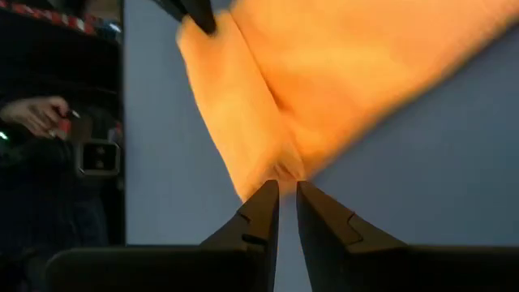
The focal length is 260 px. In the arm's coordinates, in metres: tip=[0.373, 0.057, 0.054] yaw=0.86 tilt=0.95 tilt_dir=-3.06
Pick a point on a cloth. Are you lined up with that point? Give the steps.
Cloth: pixel (309, 66)
Where the gripper would land if it went straight down: (346, 197)
Error right in the image ≈ -0.010 m
Error up in the image ≈ 0.079 m
Image right, in the arm's axes = (cos(yaw), sin(yaw)) = (cos(0.86), sin(0.86)) = (0.652, 0.758)
Image up, in the arm's axes = (-sin(yaw), cos(yaw)) = (-0.758, 0.652)
Move = error right * image right + error up * image up = -0.010 * (0.652, 0.758) + 0.079 * (-0.758, 0.652) = (-0.066, 0.044) m
Goal = tip + move = (0.373, 0.057) + (-0.066, 0.044) = (0.307, 0.101) m
Length of the move = sqrt((-0.066)^2 + 0.044^2) = 0.079 m
Lined up (within 0.02 m)? 0.079 >= 0.02, so no
